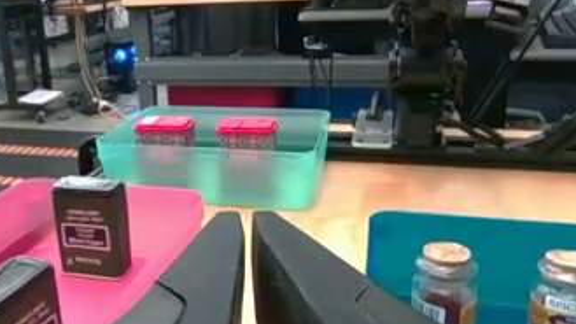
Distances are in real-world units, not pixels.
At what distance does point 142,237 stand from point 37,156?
3.303 meters

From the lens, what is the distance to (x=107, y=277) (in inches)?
18.60

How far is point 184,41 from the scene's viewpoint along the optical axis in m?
2.666

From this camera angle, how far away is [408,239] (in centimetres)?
45.2

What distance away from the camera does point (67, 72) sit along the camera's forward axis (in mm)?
5160

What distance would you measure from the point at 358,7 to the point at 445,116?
1.912 ft

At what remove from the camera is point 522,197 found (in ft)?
2.167

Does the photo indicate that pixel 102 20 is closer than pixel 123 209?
No

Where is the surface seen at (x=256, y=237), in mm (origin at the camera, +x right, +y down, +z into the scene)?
(-6, 13, 98)

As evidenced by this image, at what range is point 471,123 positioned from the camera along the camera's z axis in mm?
829

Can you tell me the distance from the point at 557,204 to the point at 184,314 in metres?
0.648

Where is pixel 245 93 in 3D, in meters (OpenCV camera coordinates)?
(-0.196, -0.310, 2.571)

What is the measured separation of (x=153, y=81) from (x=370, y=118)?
184.9 centimetres

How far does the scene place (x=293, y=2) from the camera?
2.567 meters

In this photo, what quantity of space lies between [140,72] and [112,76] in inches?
100.79

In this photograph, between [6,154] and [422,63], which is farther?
[6,154]

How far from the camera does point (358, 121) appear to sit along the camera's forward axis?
34.12 inches

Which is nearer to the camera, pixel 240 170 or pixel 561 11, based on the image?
pixel 240 170

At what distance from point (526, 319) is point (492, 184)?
27.7 cm

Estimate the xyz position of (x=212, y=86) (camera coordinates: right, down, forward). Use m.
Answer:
(-0.349, -0.345, 2.576)

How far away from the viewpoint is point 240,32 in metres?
2.731

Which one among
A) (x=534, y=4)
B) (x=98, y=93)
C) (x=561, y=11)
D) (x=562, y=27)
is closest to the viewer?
(x=534, y=4)

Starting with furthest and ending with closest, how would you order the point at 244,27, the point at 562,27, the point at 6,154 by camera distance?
the point at 6,154 → the point at 244,27 → the point at 562,27
